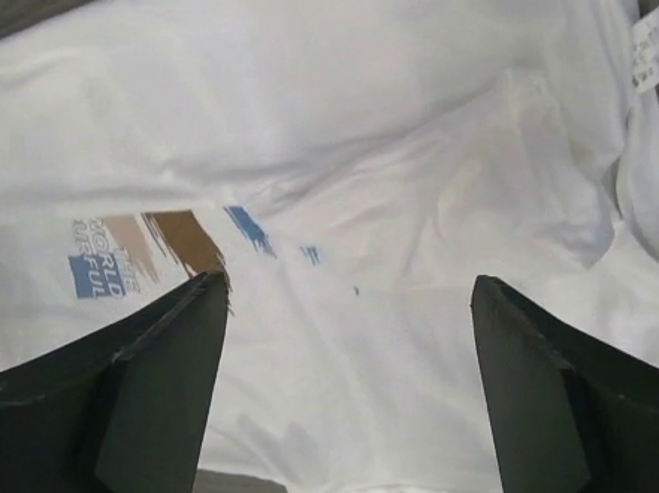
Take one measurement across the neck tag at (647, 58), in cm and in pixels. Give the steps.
Real size ≈ 3.0 cm
Edge pixels: (646, 92), (649, 14)
Size in pixels = √((649 − 646)² + (92 − 14)²) = 78 px
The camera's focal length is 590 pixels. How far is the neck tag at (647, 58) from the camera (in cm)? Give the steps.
Distance = focal length × real size ÷ size in pixels = 590 × 3.0 ÷ 78 = 22.7 cm
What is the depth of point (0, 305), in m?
0.478
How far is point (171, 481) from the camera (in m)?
0.108
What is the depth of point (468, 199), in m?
0.274
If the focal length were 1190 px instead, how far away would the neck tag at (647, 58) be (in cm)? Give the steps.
Distance = focal length × real size ÷ size in pixels = 1190 × 3.0 ÷ 78 = 45.8 cm
